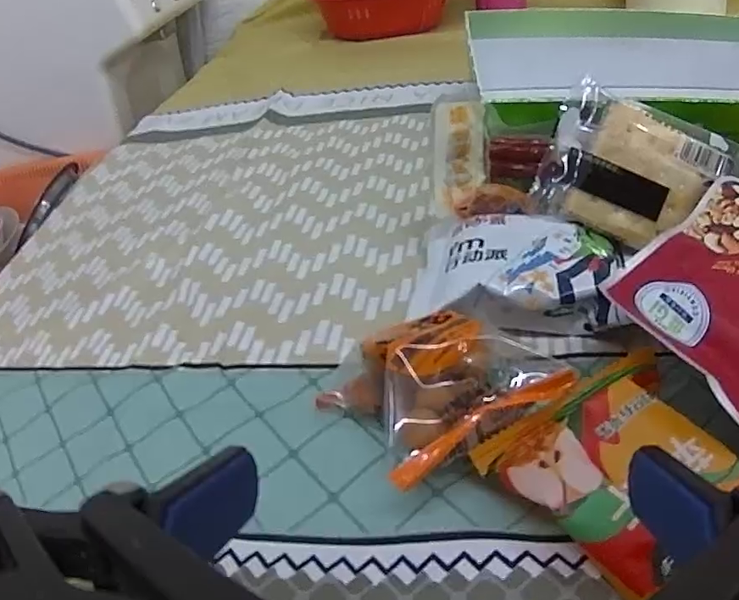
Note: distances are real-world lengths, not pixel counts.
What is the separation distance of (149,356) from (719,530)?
0.254 metres

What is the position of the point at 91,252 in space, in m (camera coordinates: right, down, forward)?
(-0.176, -0.029, 0.371)

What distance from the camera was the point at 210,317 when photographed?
300mm

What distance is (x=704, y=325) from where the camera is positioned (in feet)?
0.646

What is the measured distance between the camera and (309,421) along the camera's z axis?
239mm

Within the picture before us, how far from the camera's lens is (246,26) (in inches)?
31.55

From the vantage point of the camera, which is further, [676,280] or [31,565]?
[676,280]

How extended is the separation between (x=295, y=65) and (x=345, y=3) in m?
0.094

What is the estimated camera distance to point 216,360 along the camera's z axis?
0.275 m

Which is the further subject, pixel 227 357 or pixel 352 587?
pixel 227 357

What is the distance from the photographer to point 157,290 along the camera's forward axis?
32.6 centimetres

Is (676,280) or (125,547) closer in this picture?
(125,547)

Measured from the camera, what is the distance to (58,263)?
14.43 inches

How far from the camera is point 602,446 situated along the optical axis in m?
0.184

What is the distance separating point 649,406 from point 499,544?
6.6cm

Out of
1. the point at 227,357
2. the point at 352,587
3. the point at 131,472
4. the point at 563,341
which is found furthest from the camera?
the point at 227,357

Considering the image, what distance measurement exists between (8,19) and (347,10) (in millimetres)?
416

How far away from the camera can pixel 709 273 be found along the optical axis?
0.679 ft

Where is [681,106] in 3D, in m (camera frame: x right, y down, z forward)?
(0.150, -0.096, 0.272)

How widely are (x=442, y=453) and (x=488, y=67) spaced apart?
375 millimetres

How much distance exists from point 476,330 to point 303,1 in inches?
28.53

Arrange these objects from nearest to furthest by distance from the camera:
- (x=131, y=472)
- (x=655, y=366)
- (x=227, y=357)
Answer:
1. (x=655, y=366)
2. (x=131, y=472)
3. (x=227, y=357)

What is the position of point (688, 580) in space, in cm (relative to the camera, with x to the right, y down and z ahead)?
(3.7, 3.4, 6.2)
